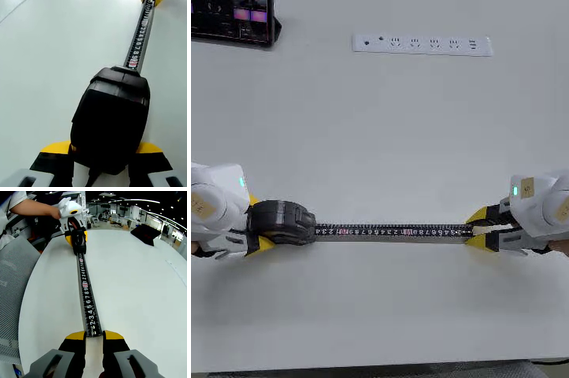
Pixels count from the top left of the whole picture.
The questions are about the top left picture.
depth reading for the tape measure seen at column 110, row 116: 67 millimeters
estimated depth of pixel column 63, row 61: 196 millimeters
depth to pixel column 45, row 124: 159 millimeters
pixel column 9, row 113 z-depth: 170 millimeters
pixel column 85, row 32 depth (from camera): 219 millimeters
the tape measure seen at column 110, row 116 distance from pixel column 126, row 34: 187 millimeters
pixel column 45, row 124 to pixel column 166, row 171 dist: 142 millimeters
